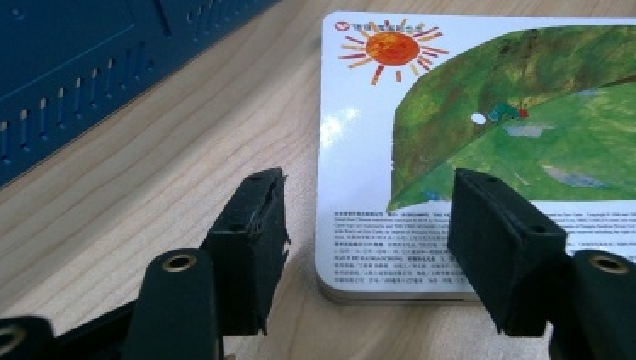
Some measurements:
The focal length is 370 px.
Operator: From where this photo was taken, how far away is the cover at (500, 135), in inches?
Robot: Depth: 5.1 inches.
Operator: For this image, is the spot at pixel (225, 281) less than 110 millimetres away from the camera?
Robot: yes
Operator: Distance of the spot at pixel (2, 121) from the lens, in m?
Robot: Close to 0.119 metres.
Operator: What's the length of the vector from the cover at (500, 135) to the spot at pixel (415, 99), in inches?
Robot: Looks like 1.4 inches.
